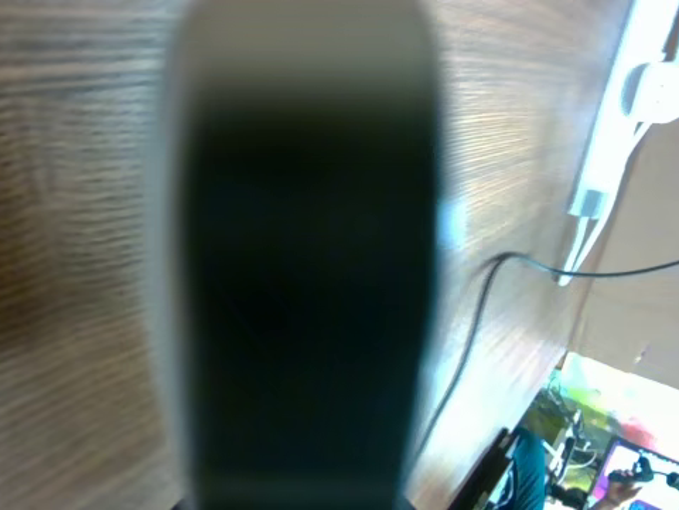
far object pixel (451, 207) vs pixel (494, 233): pixel (494, 233)
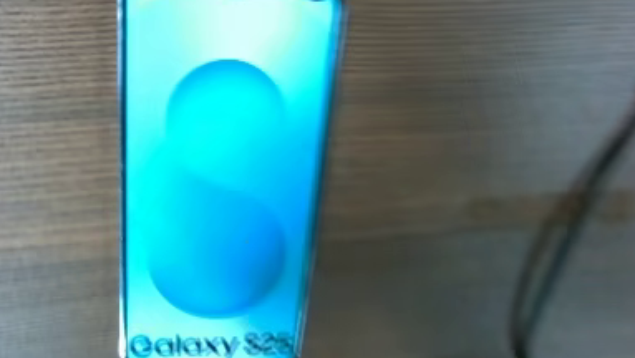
far object pixel (171, 290) vs pixel (567, 247): pixel (567, 247)
